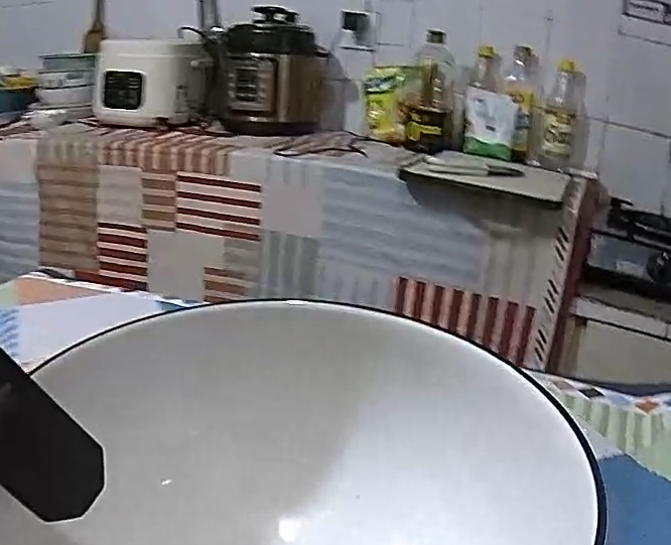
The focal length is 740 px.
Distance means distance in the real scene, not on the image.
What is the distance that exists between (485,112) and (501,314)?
480 millimetres

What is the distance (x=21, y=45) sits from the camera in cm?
195.8

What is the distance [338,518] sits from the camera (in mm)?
150

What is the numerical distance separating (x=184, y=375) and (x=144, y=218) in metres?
1.372

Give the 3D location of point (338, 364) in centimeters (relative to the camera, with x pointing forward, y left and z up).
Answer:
(16.5, -0.1, -2.0)

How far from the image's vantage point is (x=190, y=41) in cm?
167.3

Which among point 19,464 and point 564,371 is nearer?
point 19,464

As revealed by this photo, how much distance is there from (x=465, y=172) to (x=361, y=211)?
195 mm

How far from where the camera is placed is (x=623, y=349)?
1214 mm

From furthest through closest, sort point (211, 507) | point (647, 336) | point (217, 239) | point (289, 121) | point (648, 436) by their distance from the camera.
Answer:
point (289, 121) > point (217, 239) > point (647, 336) > point (648, 436) > point (211, 507)

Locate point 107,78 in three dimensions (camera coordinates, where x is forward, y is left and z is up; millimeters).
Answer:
(1625, 500, 461)

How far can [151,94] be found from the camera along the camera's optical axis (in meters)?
1.608

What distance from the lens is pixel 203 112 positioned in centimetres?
173.9

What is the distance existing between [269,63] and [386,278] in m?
0.546

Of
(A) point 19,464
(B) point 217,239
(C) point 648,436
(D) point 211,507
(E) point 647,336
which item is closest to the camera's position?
(A) point 19,464

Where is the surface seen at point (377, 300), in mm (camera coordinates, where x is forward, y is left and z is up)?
(1352, -75, -50)

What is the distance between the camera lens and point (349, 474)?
155mm

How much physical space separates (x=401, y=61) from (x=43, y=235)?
872mm

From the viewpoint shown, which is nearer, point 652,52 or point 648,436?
point 648,436

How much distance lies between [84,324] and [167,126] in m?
1.181

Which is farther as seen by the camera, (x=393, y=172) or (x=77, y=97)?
(x=77, y=97)

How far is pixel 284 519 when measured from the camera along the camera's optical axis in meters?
0.150

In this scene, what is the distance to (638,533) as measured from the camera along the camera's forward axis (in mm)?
328
